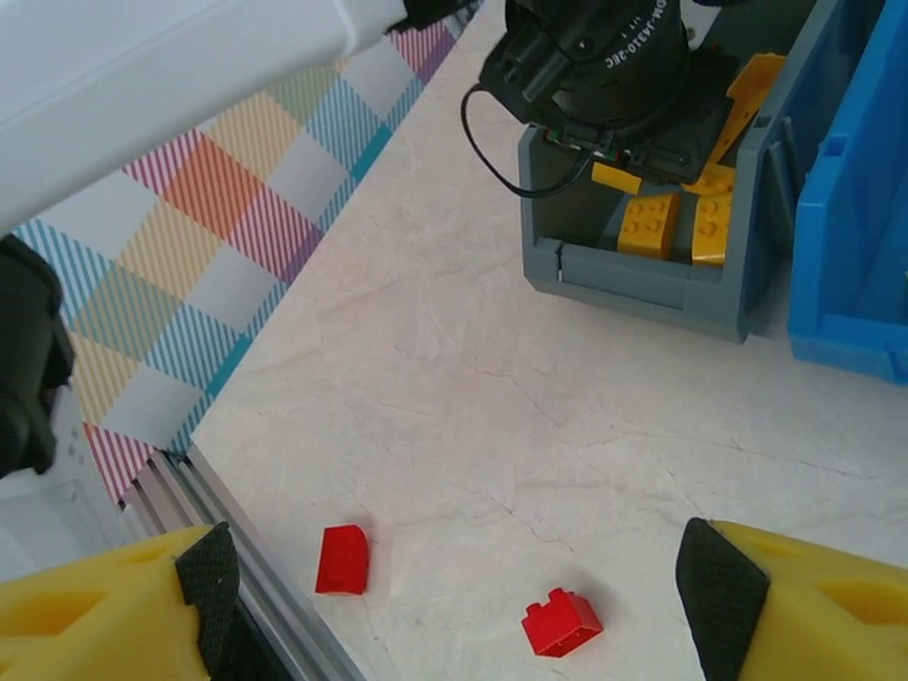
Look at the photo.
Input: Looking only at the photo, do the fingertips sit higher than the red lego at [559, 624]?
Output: Yes
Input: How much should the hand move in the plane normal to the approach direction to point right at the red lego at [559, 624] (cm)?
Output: 5.8cm to the right, 19.2cm down
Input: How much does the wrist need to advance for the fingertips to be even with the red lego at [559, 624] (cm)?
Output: 13.0cm
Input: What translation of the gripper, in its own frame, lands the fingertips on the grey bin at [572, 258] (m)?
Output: 0.080m to the right, 0.041m down, 0.288m forward
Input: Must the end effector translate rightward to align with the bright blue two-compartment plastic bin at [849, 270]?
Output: Yes
